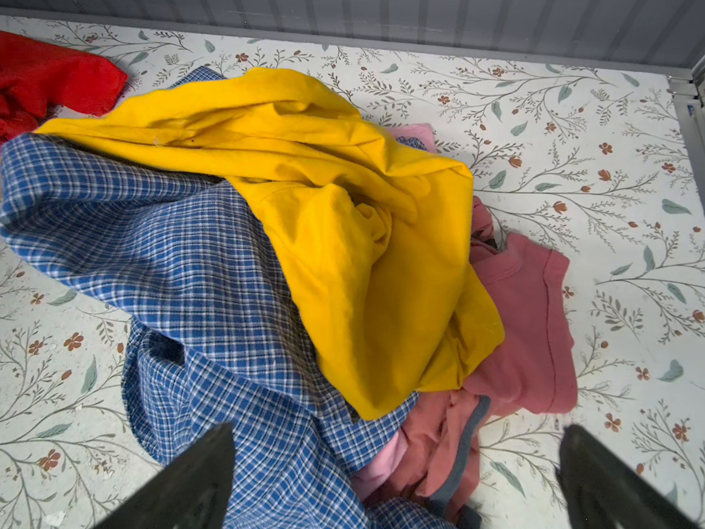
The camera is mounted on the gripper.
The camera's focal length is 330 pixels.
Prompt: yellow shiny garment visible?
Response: Yep

